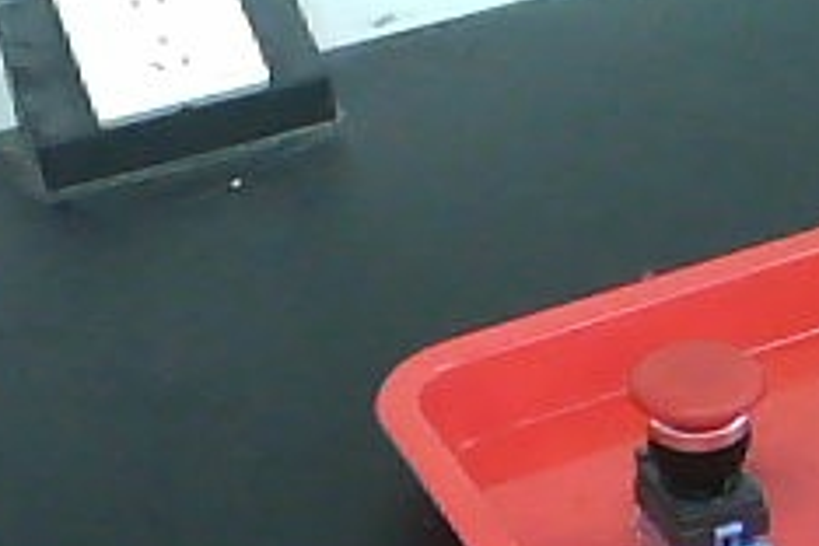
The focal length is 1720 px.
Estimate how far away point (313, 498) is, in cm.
59.5
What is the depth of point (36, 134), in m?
0.816
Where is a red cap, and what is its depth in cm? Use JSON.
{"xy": [698, 390], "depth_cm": 48.4}
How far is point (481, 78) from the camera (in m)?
0.877
